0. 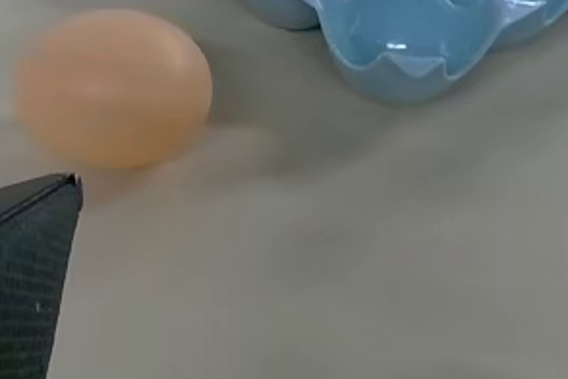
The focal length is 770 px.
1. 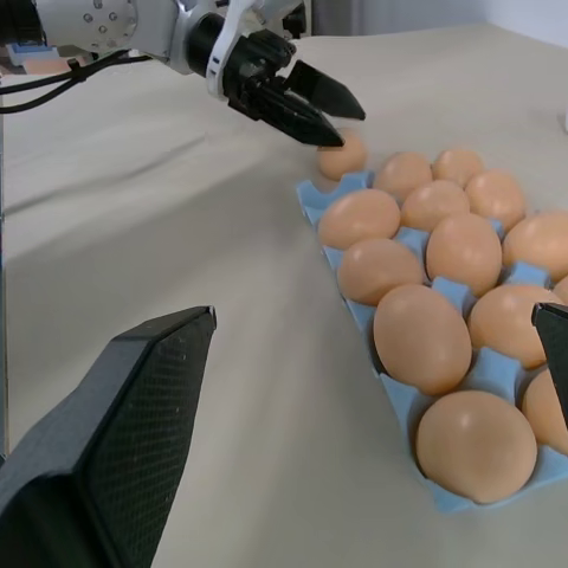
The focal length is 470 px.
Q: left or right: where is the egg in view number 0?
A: left
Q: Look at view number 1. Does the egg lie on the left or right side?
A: right
